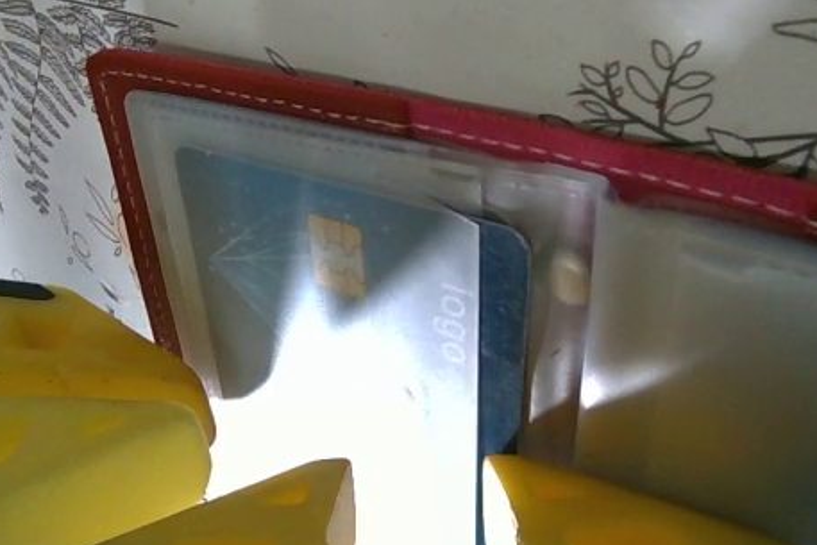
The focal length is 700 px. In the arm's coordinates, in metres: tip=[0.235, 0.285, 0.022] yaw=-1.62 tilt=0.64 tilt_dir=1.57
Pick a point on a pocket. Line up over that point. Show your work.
Pocket: at (345, 315)
Going straight down, the gripper lands at: (454, 456)
Offset right in the image ≈ -0.018 m
Offset up in the image ≈ 0.018 m
Image right, in the arm's axes = (cos(yaw), sin(yaw)) = (cos(-1.62), sin(-1.62)) = (-0.049, -0.999)
Image up, in the arm's axes = (-sin(yaw), cos(yaw)) = (0.999, -0.049)
Move = offset right × image right + offset up × image up = -0.018 × (-0.049, -0.999) + 0.018 × (0.999, -0.049) = (0.019, 0.017) m
Target = tip + move = (0.235, 0.285) + (0.019, 0.017) = (0.254, 0.302) m
Length of the move = √(0.019² + 0.017²) = 0.025 m
Lined up before moving (within 0.02 m)? 0.025 ≥ 0.02, so no
